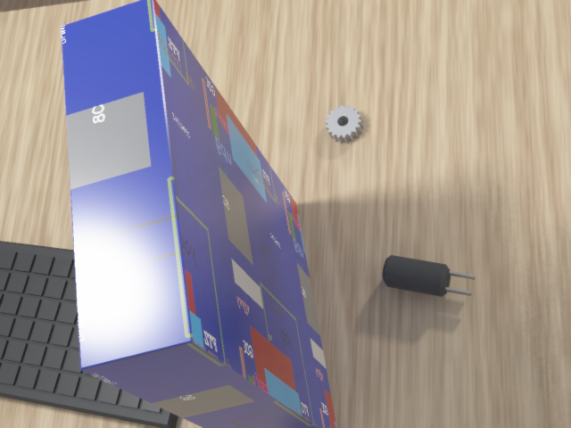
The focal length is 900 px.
**Give me the range from the camera to the charger at <420, 276>. Give it in cm. Answer in JSON.**
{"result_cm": 65.7}

**At what distance from the camera does the gear at <347, 129> appear in cm? Answer in JSON.**
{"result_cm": 73.8}

**Depth of the spot at pixel <270, 173> from the viewer in cm? Answer in JSON.**
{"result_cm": 66.8}

**Is the spot at pixel <197, 412> in front of the spot at pixel <268, 134>, as seen from the camera? Answer in JSON.**
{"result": true}

**Tell me the distance from the camera to the spot at pixel <205, 40>. Give it in cm. Answer in JSON.**
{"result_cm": 83.0}

**Say how far the gear at <347, 129> is from the charger at <420, 276>. Give it in cm. Answer in JSON.**
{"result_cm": 14.8}

**the depth at the spot at pixel <12, 254> in cm? Answer in JSON.**
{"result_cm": 77.9}

**Tell me the distance from the viewpoint to the spot at pixel <304, 298>. Give it in cm. Answer in JSON.**
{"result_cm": 66.8}

